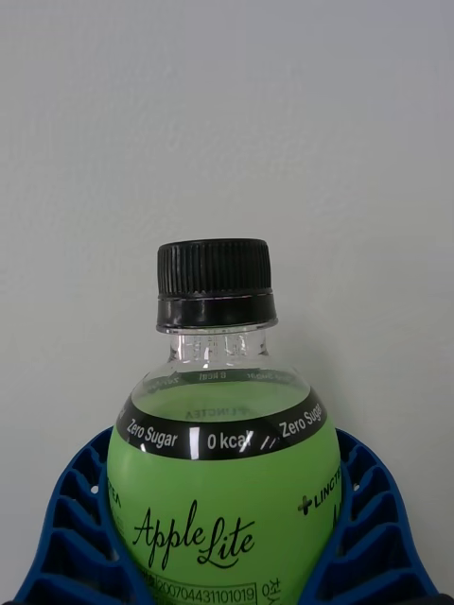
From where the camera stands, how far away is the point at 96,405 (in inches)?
8.28

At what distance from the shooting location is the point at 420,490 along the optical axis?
6.94 inches

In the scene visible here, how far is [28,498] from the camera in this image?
23.1 centimetres

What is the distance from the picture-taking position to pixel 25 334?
0.21m

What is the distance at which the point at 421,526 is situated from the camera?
0.18m

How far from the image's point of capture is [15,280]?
0.696 feet

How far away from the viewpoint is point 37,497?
0.23 metres

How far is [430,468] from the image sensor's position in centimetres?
17.4

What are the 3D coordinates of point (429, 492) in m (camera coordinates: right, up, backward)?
(0.098, -0.091, -0.176)

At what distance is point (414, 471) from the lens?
17.6 cm
